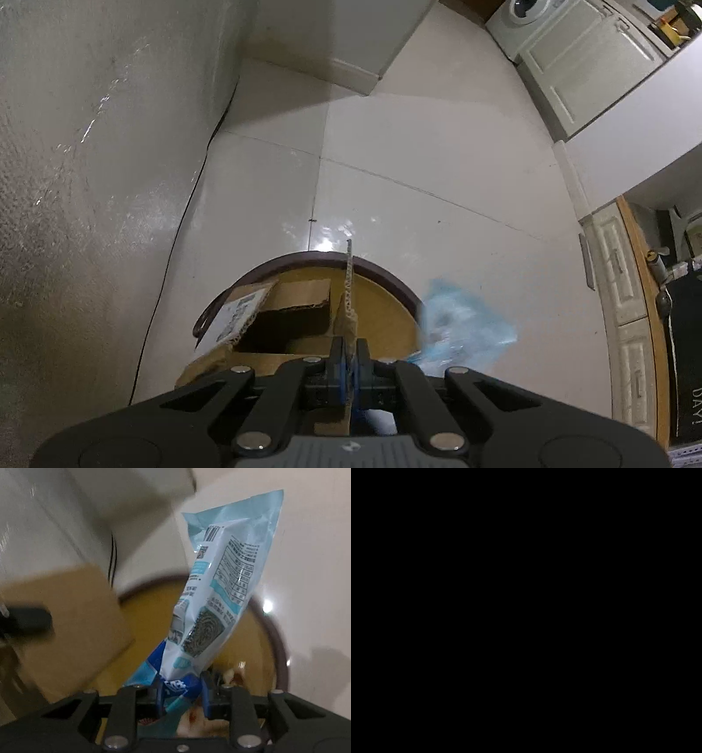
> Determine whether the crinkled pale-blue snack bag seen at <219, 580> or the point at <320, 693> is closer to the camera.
crinkled pale-blue snack bag seen at <219, 580>
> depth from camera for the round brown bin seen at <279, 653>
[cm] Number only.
18.9
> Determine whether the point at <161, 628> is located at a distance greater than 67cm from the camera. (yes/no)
no
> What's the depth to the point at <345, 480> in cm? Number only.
66.1
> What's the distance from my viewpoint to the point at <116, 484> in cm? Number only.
77.7
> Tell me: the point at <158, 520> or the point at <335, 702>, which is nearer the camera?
point at <335, 702>
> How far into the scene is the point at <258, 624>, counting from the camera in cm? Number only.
22.1
